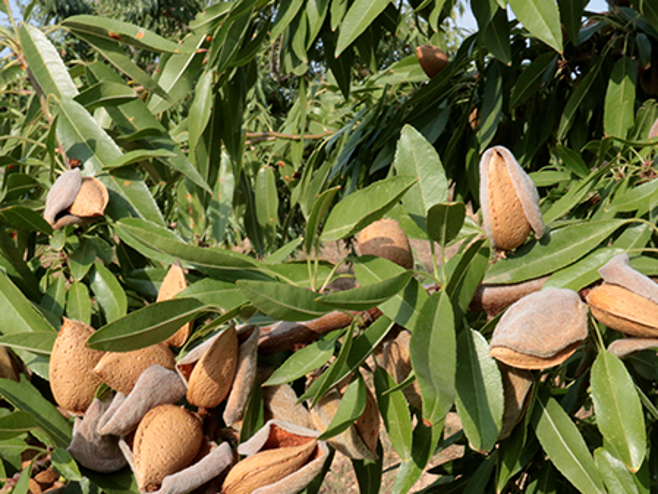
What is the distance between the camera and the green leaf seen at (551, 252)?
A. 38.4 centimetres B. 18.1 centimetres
A. 38.4 centimetres
